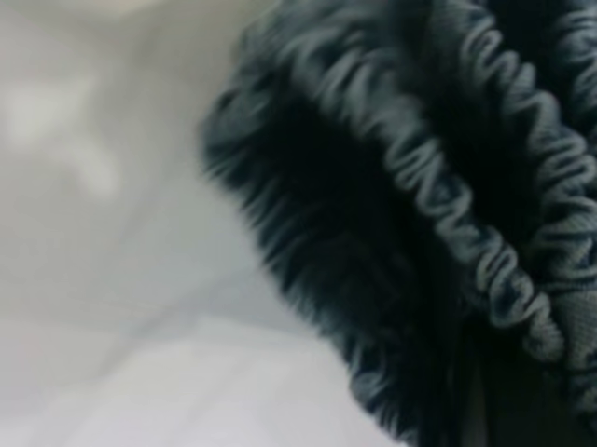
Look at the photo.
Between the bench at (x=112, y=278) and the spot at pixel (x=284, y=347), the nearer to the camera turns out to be the bench at (x=112, y=278).
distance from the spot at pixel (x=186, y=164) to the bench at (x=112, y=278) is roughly 4.8 cm
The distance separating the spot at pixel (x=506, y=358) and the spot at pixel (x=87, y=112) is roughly 14.5 cm.
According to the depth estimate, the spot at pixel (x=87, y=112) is 18.3 cm from the camera.
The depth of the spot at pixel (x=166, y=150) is 20.1 cm.
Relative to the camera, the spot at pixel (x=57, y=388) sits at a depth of 19.4 cm.
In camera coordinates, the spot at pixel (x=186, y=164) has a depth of 20.6 cm.
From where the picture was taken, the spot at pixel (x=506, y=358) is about 10.5 cm away.
